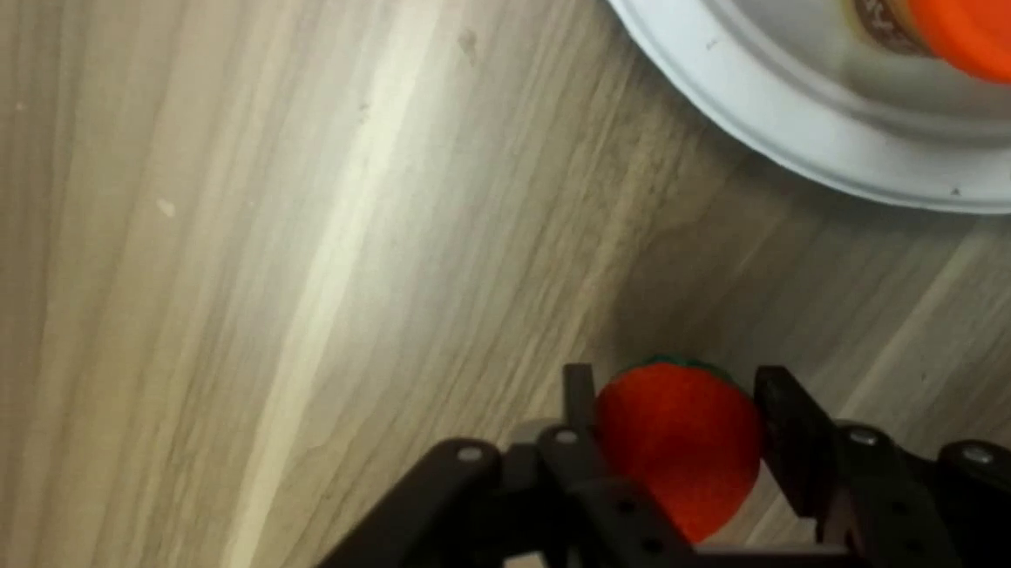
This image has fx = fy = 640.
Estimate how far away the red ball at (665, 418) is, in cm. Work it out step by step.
Physical size ~ 4.2 cm
Edges: (620, 374), (746, 496)
Size in pixels = sqrt((746 - 620)**2 + (496 - 374)**2) = 175 px
Distance = focal length * physical size / size in pixels = 640 * 4.2 / 175 = 15.4 cm
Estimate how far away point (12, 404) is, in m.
0.217
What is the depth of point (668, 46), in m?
0.141
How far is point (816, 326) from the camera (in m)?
0.185
